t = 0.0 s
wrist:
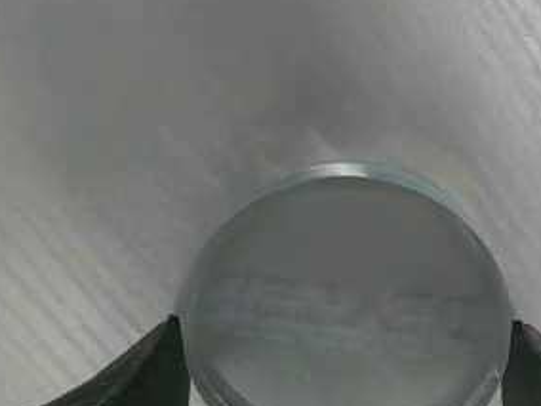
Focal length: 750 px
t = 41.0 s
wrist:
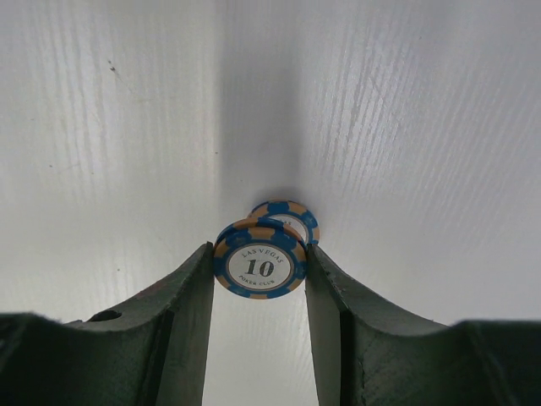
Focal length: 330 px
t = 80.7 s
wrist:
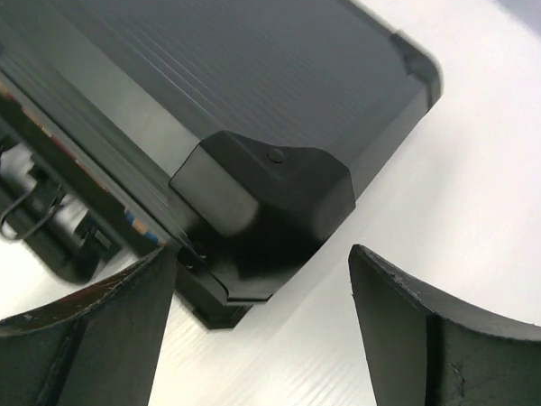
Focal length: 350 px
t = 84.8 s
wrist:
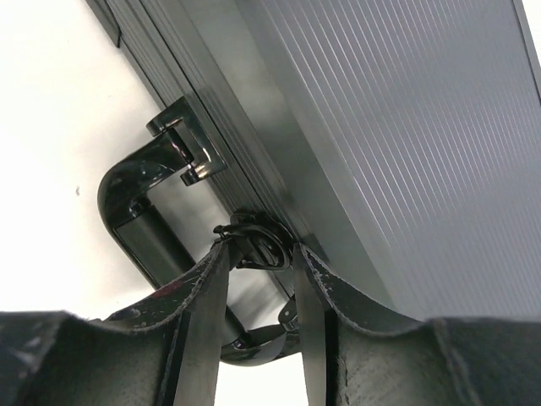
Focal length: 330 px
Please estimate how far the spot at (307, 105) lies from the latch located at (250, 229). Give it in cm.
6.4 centimeters
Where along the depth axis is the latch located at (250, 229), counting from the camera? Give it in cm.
15.7 centimeters
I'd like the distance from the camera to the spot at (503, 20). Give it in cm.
18.7 centimeters
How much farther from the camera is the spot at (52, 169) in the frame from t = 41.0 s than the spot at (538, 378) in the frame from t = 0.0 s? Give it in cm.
5.2 centimeters
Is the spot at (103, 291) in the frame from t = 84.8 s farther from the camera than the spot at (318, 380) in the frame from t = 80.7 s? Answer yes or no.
No
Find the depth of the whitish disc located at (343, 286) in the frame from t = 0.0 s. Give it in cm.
14.0 centimeters
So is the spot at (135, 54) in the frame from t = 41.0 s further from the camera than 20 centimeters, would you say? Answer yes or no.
No
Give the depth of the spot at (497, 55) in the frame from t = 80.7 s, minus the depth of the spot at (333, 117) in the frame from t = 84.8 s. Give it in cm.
22.7 centimeters
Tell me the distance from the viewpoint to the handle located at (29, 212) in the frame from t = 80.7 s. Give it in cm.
26.2 centimeters
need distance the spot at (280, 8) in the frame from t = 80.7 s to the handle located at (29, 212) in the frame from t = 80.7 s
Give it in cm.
23.1 centimeters
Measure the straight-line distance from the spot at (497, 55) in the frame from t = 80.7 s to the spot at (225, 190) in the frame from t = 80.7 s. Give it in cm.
35.0 centimeters
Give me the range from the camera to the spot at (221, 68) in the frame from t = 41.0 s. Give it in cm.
14.2 centimeters
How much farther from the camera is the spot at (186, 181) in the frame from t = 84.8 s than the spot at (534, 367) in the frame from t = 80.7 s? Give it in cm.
10.2 centimeters
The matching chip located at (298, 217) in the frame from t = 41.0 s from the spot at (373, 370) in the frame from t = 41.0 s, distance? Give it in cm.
11.3 centimeters
